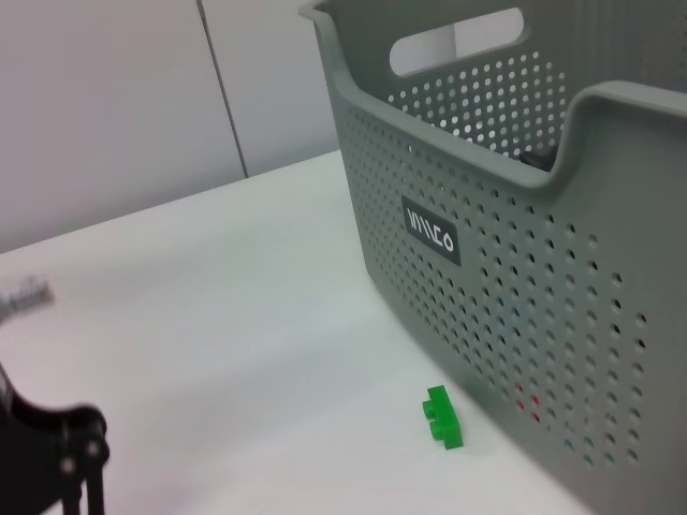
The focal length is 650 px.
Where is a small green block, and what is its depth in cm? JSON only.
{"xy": [444, 426], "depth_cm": 32.6}
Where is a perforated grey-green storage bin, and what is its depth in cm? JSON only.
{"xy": [540, 281], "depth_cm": 24.3}
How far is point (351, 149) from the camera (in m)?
0.394
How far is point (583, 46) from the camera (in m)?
0.494
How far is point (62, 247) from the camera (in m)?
0.627
